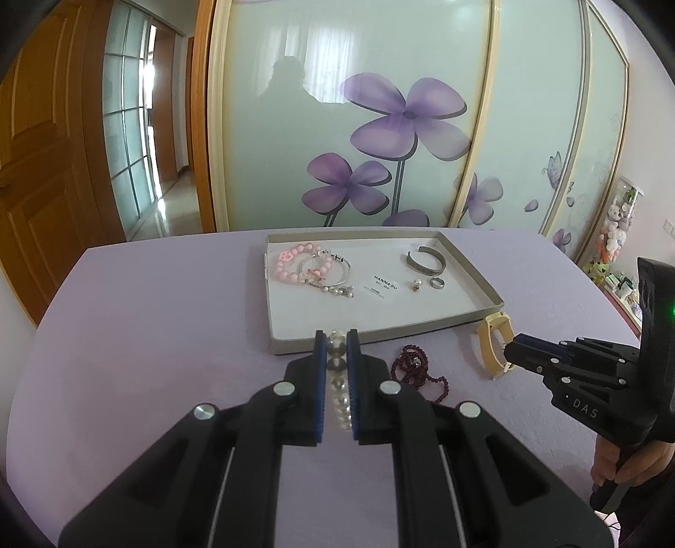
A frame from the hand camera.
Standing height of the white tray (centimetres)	3
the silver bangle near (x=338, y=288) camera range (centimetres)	32
